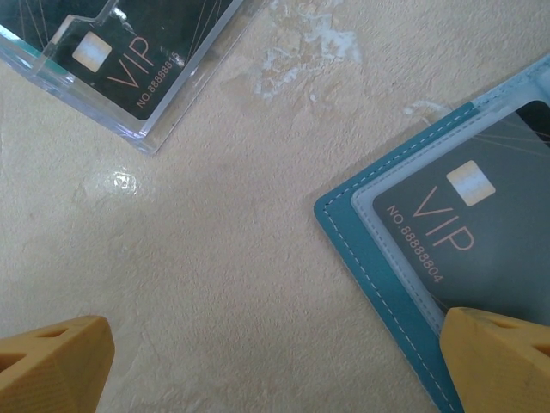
- Suppose the dark card at (467,219) gets flicked horizontally so it leaves the picture as soon as possible. Does it go right or left?
A: left
B: right
- B
- Hit the wallet at (438,228) from its left side, as seen in the image: would it move toward the picture's middle?
A: yes
B: no
- B
